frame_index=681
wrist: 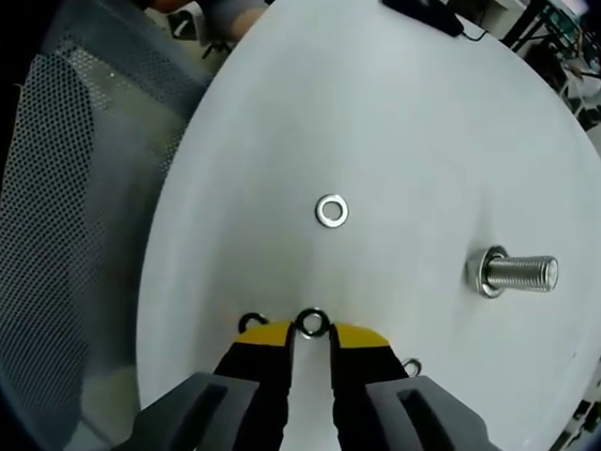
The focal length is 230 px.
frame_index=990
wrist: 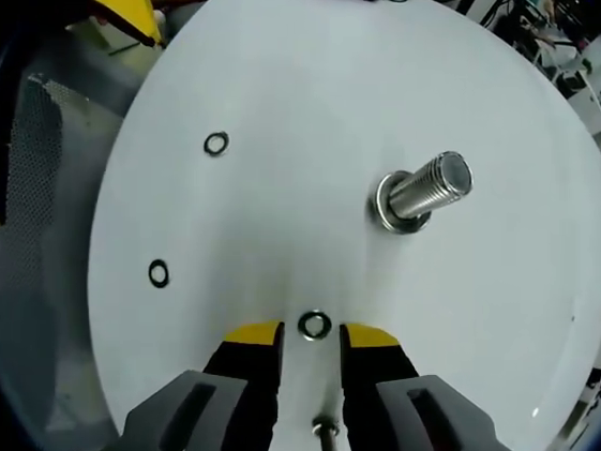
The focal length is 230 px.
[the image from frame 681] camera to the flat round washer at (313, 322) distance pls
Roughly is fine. 12 centimeters
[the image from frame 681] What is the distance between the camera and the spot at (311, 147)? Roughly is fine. 14 centimeters
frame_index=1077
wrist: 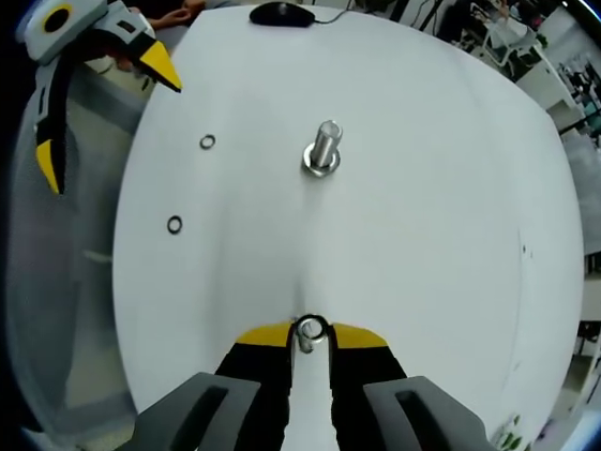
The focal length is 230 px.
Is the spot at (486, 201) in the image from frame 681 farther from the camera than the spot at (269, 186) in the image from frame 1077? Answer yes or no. no
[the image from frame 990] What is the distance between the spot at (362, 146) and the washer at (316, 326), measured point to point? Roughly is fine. 12 centimeters
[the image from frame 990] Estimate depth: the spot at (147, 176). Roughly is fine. 14 centimeters
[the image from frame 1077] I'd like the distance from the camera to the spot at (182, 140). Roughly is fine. 22 centimeters
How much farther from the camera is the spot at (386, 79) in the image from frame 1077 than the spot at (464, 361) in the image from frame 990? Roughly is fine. 14 centimeters
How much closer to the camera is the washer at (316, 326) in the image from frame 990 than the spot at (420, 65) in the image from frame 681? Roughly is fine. 2 centimeters
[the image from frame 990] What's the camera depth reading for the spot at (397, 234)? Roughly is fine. 13 centimeters
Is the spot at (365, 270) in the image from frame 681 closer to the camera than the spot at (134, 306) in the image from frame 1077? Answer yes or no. yes
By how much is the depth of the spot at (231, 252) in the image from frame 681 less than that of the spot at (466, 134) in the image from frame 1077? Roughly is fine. 13 centimeters
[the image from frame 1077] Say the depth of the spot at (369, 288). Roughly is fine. 21 centimeters
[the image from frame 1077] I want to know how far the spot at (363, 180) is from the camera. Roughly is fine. 23 centimeters
